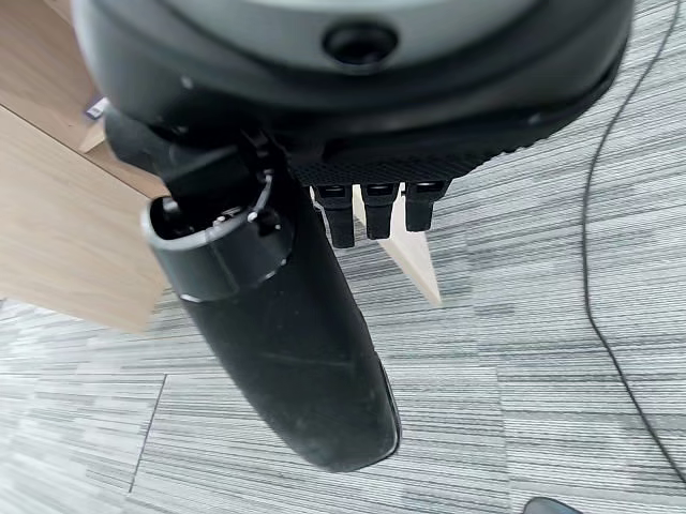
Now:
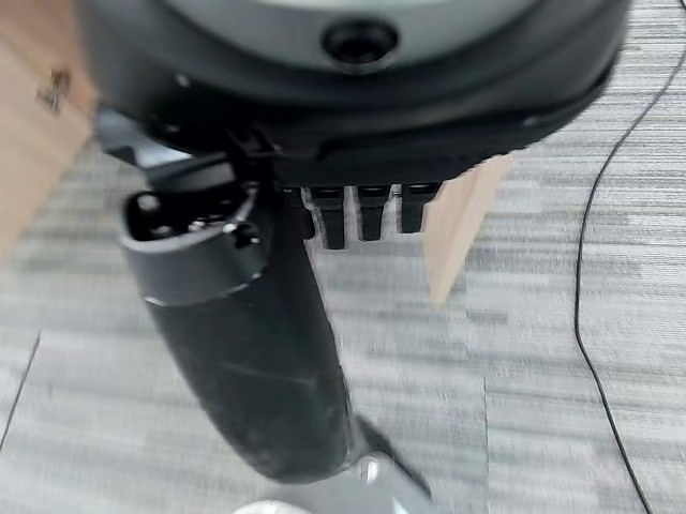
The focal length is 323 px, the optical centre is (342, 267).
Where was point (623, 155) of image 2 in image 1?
[619, 131]
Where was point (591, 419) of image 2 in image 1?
[614, 395]
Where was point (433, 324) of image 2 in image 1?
[444, 324]
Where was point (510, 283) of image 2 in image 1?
[513, 275]
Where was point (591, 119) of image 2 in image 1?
hidden
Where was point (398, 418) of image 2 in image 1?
[420, 412]
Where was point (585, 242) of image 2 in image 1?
[588, 222]
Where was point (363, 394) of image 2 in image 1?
hidden
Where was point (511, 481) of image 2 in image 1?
[535, 467]
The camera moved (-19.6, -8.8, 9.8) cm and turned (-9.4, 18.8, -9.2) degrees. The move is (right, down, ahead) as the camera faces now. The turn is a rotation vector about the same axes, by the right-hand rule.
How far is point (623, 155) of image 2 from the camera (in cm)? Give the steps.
Match in image 1: (619, 131)
Lens distortion: small
Corrected for the turn = (619, 131) rotated by (9.4, -18.8, 9.2) degrees = (501, 132)
Parallax in x = 501 - 623 = -122 px
Pixels from centre = 501 - 342 = 159 px
Depth = (focal length * move right - pixels from centre * move ahead) / parallax = (323 * (-19.6) - 159 * 9.8) / (-122) = (-6330.8 - 1558.2) / (-122) = -7889 / (-122) = 64.7 cm
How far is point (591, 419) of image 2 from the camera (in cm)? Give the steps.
Match in image 1: (614, 395)
Lens distortion: small
Corrected for the turn = (614, 395) rotated by (9.4, -18.8, 9.2) degrees = (446, 346)
Parallax in x = 446 - 591 = -145 px
Pixels from centre = 446 - 342 = 104 px
Depth = (focal length * move right - pixels from centre * move ahead) / parallax = (323 * (-19.6) - 104 * 9.8) / (-145) = (-6330.8 - 1019.2) / (-145) = -7350 / (-145) = 50.7 cm
